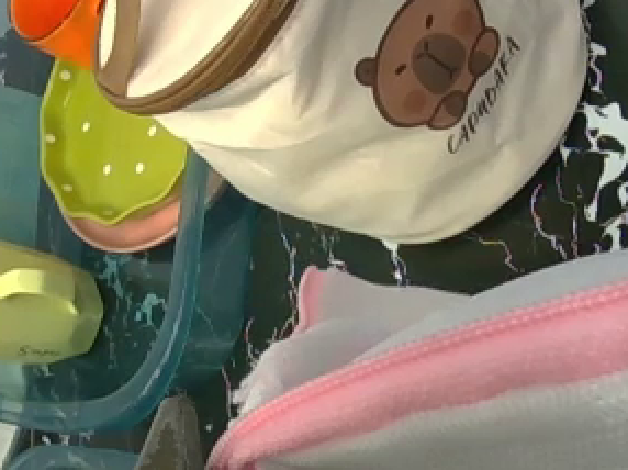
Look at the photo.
[request] Work out how far the spot at pixel (407,269) is from the camera's viewpoint. Report lengths in cm.
[reply] 46.7
[request] Please report the distance between the lens and the spot at pixel (372,427). Report lengths in cm.
[reply] 10.4
[request] What's the range from the camera to the spot at pixel (380,108) in cm?
[reply] 37.1
